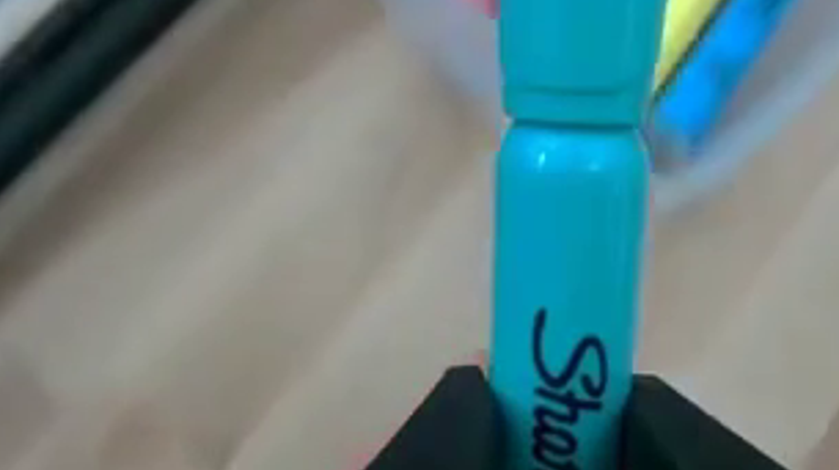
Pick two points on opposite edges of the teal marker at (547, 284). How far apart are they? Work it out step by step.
Real size: about 1.4 cm
Edge pixels: (492, 283), (635, 286)
Size in pixels = sqrt((635 - 492)^2 + (286 - 283)^2) = 143 px
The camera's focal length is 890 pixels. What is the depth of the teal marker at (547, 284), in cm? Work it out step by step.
Distance = focal length * real size / size in pixels = 890 * 1.4 / 143 = 8.7 cm
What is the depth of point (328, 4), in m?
0.264
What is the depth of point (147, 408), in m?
0.233
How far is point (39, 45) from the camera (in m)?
0.236
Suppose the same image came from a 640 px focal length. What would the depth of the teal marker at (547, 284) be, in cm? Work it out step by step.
Distance = focal length * real size / size in pixels = 640 * 1.4 / 143 = 6.3 cm
